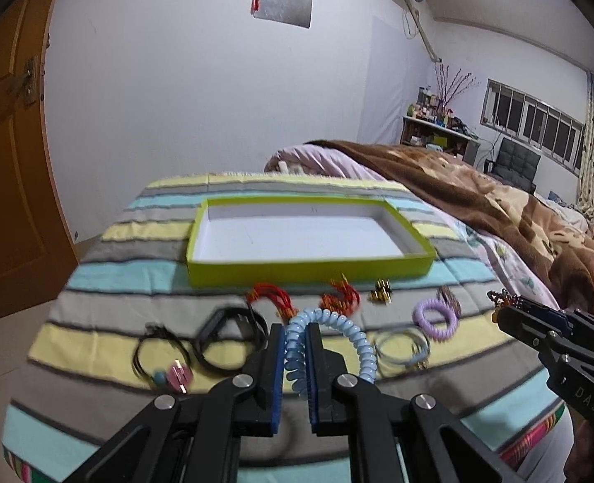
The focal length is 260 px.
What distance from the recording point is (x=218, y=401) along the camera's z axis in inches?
2.29

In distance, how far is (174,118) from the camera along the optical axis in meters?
1.07

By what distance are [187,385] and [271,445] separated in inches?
2.87

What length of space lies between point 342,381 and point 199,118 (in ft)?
4.55

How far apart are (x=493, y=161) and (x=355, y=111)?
146.4 cm

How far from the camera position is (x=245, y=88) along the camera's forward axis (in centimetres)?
120.4

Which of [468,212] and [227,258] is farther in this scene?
[468,212]

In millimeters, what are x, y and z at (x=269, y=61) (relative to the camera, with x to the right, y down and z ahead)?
(-147, -1037, 1186)

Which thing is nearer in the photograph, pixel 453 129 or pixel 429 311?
pixel 429 311

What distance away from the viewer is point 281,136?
1.50 metres

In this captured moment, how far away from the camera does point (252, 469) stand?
104 mm

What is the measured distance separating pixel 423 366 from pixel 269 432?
0.18 metres

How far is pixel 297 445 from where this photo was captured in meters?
0.12

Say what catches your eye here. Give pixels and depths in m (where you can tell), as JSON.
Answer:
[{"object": "pale blue coil hair tie", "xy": [330, 345]}, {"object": "striped blanket", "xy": [102, 270], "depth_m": 0.236}, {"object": "pink button", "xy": [180, 376], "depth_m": 0.149}]

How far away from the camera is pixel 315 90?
4.798ft

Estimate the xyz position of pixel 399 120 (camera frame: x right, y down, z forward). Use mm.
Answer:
(981, -1183, 2119)

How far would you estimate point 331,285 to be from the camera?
255mm

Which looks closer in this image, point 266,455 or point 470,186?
point 266,455
